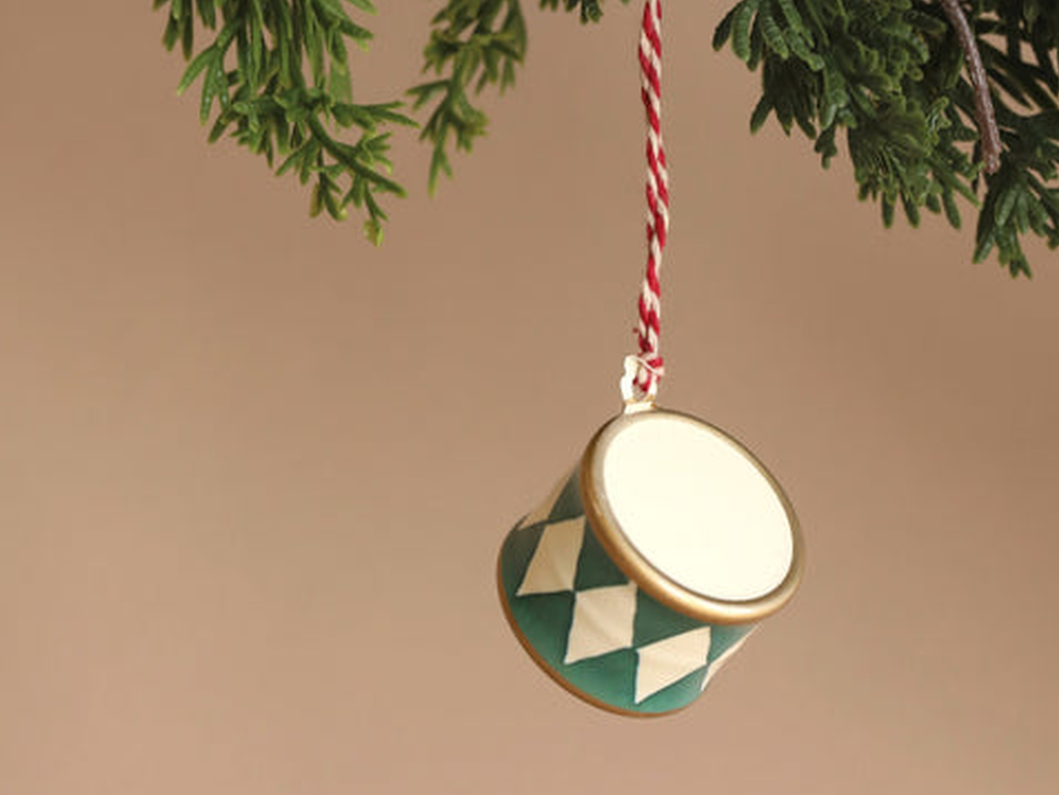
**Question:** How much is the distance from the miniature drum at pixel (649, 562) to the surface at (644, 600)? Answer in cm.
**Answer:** Approximately 0.6 centimeters

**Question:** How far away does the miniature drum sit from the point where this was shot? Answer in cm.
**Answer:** Approximately 40.6 centimeters

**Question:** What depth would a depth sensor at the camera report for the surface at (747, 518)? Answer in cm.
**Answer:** Approximately 42.5 centimeters

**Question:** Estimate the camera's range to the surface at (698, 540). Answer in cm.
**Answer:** Approximately 41.8 centimeters

